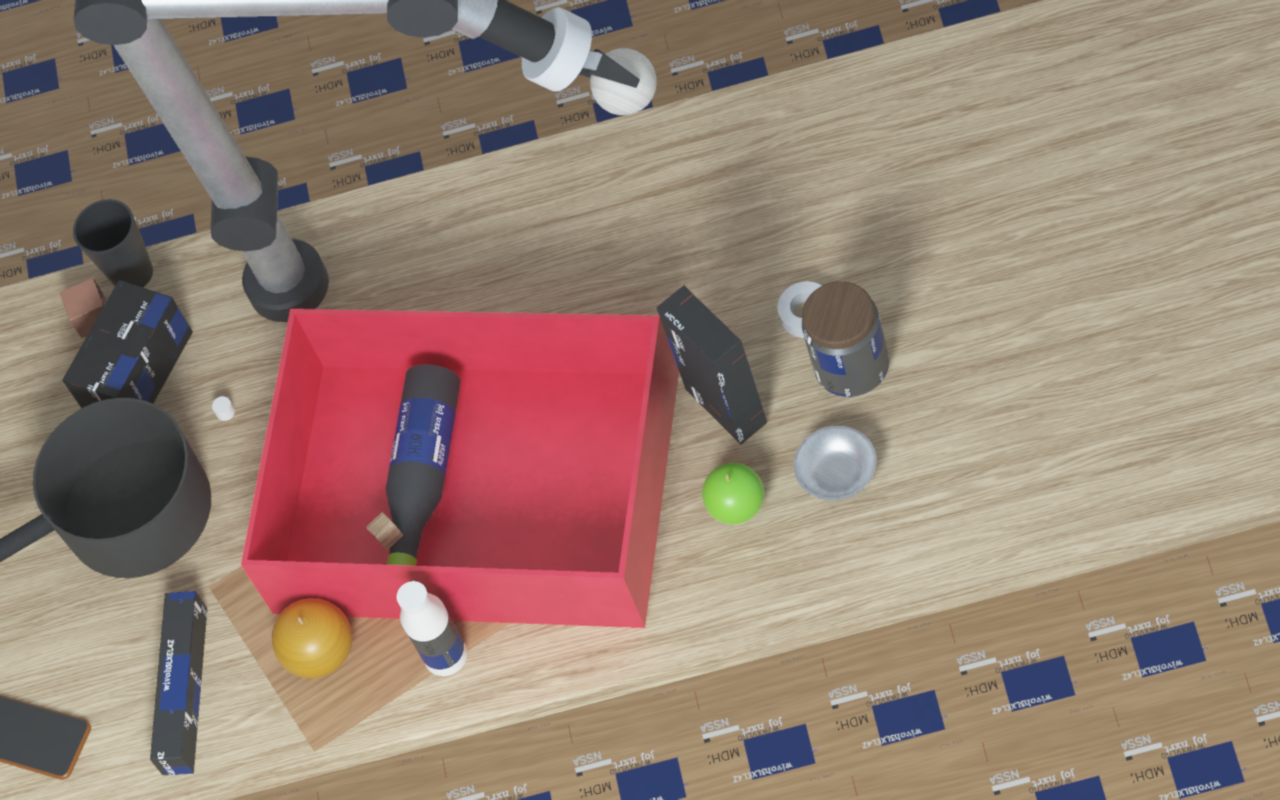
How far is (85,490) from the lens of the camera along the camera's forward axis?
145.46 inches

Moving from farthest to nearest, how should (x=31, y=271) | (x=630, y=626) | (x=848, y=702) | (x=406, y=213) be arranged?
(x=31, y=271) → (x=848, y=702) → (x=406, y=213) → (x=630, y=626)

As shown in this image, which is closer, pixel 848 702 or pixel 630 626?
pixel 630 626

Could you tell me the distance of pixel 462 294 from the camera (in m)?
3.731

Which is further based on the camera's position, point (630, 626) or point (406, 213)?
point (406, 213)

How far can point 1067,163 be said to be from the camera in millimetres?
3670

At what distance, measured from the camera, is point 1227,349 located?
11.576ft

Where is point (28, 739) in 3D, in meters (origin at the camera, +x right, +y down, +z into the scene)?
(-0.637, 0.354, 3.557)

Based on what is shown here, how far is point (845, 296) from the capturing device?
350.7 centimetres

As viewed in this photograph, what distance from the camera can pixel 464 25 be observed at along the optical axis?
3322 mm

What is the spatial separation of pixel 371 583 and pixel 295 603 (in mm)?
88

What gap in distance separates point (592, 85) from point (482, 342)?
34.2 centimetres

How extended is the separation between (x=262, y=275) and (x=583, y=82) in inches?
50.50

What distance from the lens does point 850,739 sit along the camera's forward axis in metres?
4.343

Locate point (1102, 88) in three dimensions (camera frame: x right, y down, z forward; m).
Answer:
(0.502, -0.338, 3.707)

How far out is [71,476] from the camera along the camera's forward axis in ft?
12.099

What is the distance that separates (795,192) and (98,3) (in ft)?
2.776
